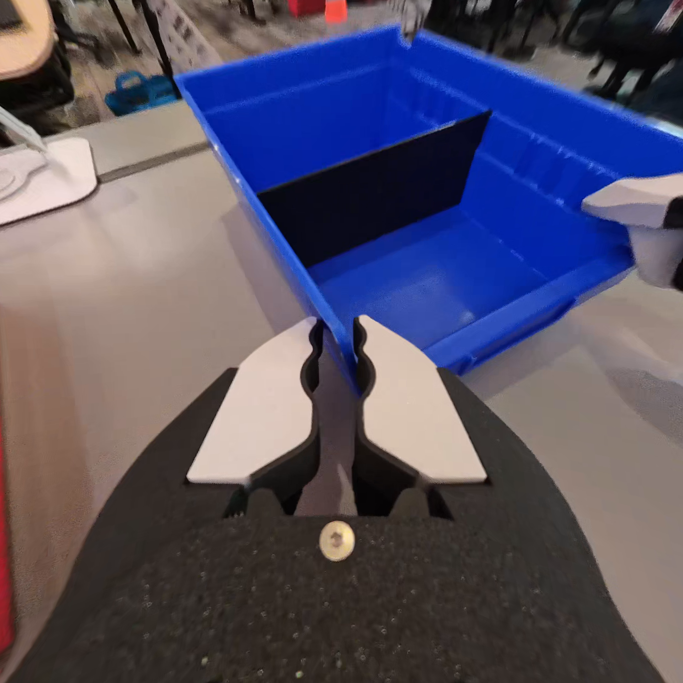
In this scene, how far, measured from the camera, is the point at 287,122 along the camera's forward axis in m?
0.274

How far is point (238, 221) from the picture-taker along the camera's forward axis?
0.961 feet

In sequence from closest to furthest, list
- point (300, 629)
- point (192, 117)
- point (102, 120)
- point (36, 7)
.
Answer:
point (300, 629) → point (36, 7) → point (192, 117) → point (102, 120)

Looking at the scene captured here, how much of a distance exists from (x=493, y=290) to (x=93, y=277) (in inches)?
13.72

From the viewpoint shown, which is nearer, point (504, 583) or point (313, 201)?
point (504, 583)

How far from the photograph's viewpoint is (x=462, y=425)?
75 millimetres

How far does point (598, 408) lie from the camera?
0.180 meters

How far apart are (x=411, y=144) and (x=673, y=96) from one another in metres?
1.720

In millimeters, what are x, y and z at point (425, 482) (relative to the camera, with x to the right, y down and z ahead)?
(18, 30, 62)

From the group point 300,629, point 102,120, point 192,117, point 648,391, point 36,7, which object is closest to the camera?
point 300,629

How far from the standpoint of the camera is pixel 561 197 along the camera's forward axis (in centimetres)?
20.1

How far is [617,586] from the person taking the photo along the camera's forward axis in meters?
0.136

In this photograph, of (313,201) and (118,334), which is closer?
(313,201)

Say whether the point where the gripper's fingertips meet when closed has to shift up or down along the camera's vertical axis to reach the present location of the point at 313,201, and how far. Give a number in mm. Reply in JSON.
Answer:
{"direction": "up", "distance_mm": 87}

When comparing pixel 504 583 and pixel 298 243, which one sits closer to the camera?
pixel 504 583

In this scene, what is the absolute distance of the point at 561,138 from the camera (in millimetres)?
190

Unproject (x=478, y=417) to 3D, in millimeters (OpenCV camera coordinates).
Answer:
(37, 20, 77)

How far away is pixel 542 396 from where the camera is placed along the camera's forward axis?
0.607ft

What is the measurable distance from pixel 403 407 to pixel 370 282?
0.546 ft

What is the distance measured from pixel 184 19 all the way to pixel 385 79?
2.098 m

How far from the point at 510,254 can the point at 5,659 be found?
39.0 cm

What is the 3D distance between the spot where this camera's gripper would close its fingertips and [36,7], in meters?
0.351

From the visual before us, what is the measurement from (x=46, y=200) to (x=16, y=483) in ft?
1.033

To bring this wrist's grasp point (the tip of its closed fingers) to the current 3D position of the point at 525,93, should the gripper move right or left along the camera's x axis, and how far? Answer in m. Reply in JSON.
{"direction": "right", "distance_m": 0.128}

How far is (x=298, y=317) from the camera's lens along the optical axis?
22.7 cm

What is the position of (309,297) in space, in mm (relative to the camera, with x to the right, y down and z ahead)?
(-14, -19, 122)

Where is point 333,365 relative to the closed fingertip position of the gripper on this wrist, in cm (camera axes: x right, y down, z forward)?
(-0.5, 2.7, 6.0)
